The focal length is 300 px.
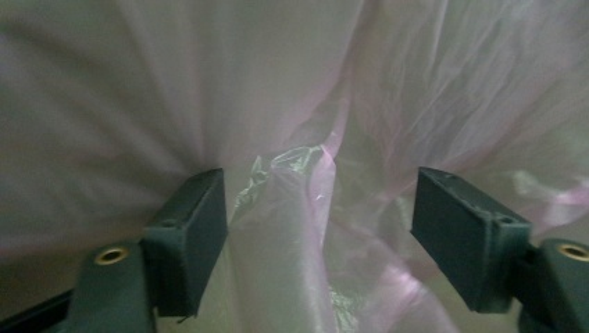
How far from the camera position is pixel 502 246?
66 millimetres

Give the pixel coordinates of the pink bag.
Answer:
(299, 208)

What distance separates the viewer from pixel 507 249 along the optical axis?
0.067 metres

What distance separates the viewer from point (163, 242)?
66 millimetres

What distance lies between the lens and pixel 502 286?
0.069 metres
